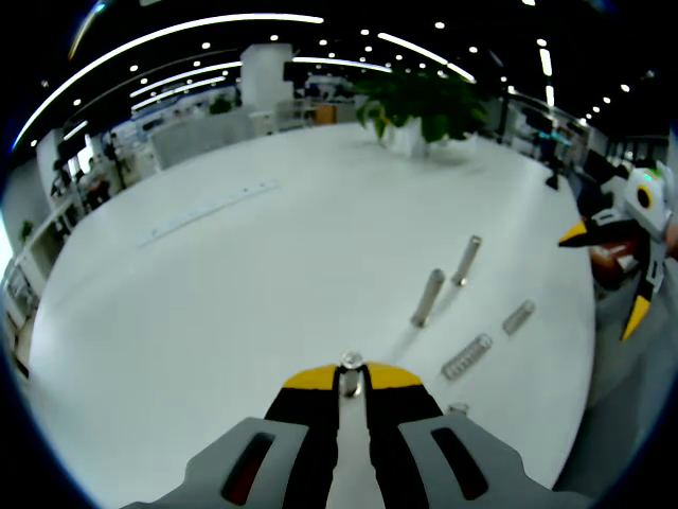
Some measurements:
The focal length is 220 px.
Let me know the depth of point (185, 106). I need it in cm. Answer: 309
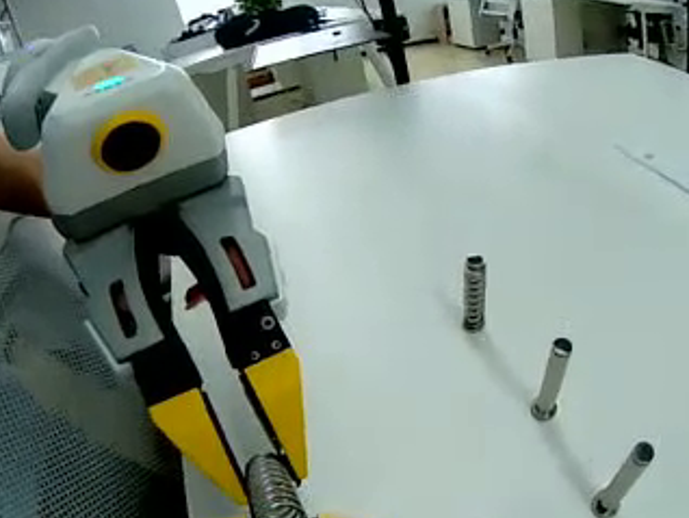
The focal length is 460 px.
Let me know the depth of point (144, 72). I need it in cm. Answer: 14
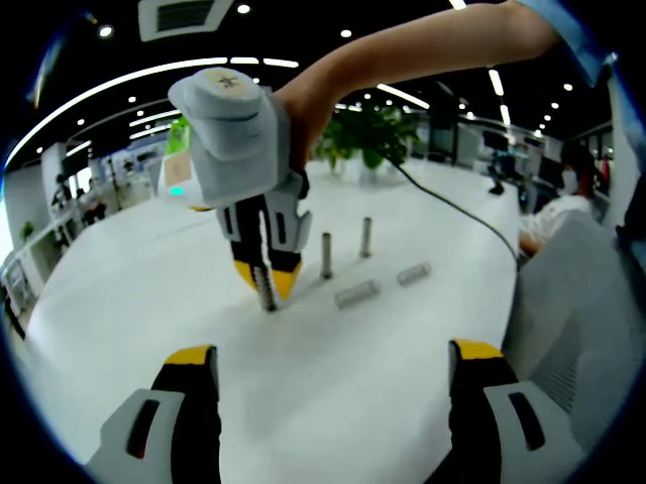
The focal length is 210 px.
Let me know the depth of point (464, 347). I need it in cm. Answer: 8
